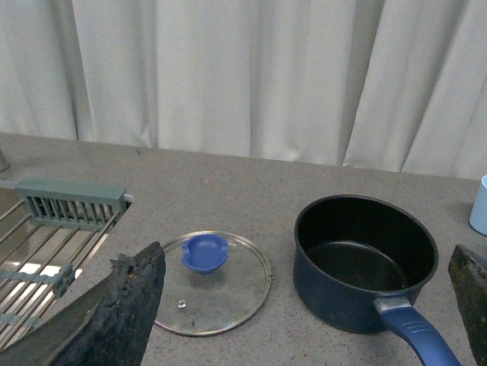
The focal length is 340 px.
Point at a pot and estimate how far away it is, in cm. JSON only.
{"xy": [365, 260], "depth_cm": 48.9}
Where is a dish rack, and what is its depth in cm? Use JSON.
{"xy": [60, 221], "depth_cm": 63.4}
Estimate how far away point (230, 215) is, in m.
0.568
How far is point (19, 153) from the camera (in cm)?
71.0
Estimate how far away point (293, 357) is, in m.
0.367
